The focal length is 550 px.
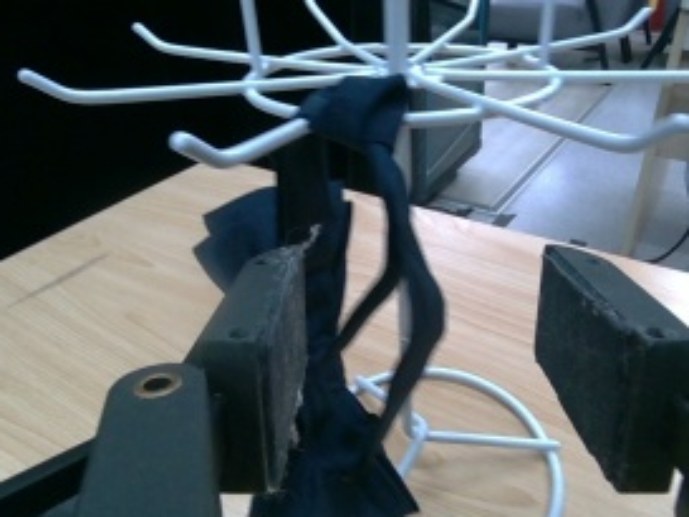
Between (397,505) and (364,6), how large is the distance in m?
1.260

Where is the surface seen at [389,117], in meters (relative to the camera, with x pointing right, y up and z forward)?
(0.010, 0.029, 0.114)

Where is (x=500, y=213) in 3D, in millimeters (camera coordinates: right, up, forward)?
(525, 152, 1807)

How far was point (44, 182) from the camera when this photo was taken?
1.092 meters

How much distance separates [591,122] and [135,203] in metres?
2.331

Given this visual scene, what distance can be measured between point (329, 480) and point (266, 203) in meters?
0.090

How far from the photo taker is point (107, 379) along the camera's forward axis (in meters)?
0.360

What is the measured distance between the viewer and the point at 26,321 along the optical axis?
0.418 meters

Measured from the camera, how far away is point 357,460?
15.3 centimetres

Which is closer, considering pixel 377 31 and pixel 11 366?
pixel 11 366

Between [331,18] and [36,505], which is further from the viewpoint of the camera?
[331,18]

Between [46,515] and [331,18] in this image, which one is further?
[331,18]

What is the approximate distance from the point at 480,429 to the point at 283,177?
21.9 cm

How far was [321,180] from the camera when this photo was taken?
140 mm

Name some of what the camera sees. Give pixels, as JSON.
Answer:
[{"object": "dark bow tie", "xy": [339, 339]}]

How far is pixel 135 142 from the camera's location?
123.9 centimetres

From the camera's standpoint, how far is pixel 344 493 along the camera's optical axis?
6.46 inches

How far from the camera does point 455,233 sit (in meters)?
0.476
